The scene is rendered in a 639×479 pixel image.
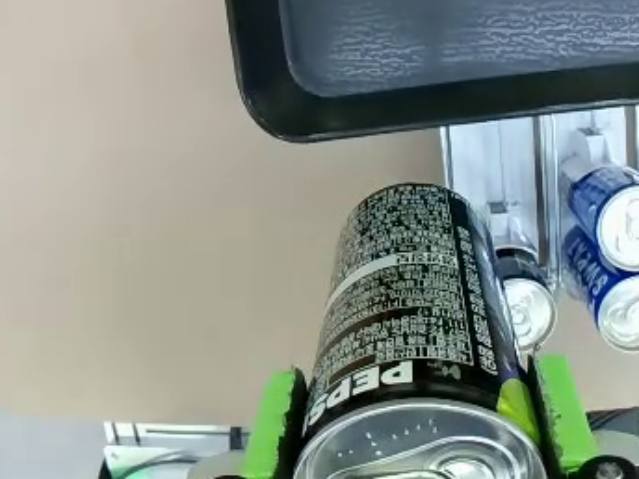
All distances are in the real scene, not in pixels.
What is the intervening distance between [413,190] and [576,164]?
312mm

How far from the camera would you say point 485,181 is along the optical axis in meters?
0.51

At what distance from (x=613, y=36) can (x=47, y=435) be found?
1867mm

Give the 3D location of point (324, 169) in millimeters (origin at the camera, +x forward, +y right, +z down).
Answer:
(534, 3, -55)

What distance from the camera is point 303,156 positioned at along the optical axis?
1.749 feet

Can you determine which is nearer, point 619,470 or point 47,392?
point 619,470

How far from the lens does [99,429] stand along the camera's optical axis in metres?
1.74

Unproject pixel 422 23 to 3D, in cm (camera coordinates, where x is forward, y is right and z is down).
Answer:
(31.1, 4.9, -10.4)

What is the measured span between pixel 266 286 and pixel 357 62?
0.28 meters

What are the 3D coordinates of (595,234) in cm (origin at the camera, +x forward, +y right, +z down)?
(37.7, 16.3, -0.2)

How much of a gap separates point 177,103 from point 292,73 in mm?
234

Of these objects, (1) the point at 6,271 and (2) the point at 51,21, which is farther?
(1) the point at 6,271

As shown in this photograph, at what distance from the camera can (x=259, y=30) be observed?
12.41 inches

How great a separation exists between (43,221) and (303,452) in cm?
53.6

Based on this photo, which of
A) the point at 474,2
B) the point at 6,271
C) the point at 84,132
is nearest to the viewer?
the point at 474,2

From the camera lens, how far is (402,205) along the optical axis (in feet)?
0.66

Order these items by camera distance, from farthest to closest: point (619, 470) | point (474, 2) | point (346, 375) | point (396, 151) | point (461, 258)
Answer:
point (396, 151) → point (474, 2) → point (461, 258) → point (346, 375) → point (619, 470)

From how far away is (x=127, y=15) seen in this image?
525 millimetres

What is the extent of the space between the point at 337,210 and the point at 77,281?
10.02 inches

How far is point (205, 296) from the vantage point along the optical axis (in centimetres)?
58.2

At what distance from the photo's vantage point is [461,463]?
0.12 meters

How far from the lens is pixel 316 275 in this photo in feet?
1.84

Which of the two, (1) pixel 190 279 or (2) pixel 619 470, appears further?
(1) pixel 190 279
